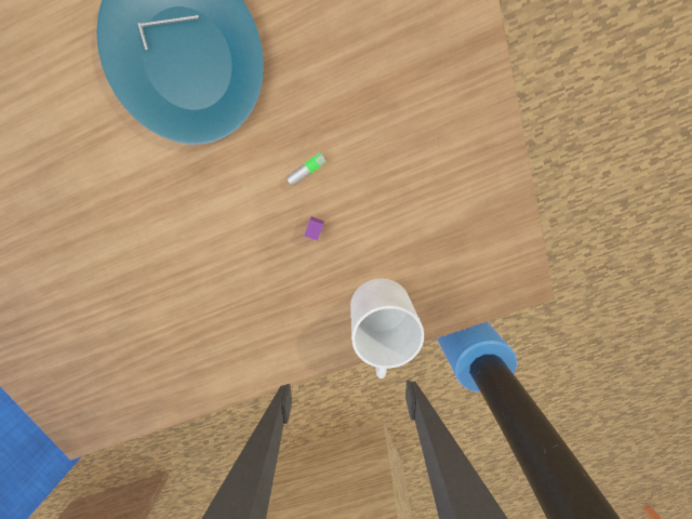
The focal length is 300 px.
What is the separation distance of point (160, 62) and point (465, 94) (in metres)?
0.336

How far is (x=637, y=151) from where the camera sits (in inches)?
42.72

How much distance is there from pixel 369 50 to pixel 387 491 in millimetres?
1417

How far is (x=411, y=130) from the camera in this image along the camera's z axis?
35.2cm

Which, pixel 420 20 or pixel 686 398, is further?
pixel 686 398

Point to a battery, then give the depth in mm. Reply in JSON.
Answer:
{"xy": [306, 169], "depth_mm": 351}

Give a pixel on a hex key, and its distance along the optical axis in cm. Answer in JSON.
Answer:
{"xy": [160, 23], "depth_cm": 30.9}

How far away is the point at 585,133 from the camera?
106.4 cm

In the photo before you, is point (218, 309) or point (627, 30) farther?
point (627, 30)

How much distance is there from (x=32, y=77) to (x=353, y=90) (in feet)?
1.157

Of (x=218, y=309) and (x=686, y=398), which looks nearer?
(x=218, y=309)

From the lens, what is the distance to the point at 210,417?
1465mm

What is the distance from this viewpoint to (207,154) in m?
0.358

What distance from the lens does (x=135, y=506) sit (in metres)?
1.441

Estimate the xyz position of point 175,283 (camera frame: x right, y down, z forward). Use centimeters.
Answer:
(-23.3, 3.3, 41.2)

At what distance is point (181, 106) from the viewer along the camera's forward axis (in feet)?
1.109

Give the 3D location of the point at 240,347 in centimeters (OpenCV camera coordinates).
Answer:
(-15.6, 13.1, 44.6)

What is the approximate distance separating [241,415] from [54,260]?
131.1 centimetres

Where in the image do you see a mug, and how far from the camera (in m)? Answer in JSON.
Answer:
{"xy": [386, 327], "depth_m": 0.432}

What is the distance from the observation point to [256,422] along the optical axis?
147.6 centimetres

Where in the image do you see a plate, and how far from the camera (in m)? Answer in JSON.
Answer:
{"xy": [182, 65], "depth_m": 0.325}

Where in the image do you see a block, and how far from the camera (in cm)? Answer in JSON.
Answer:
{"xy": [314, 228], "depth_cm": 36.7}
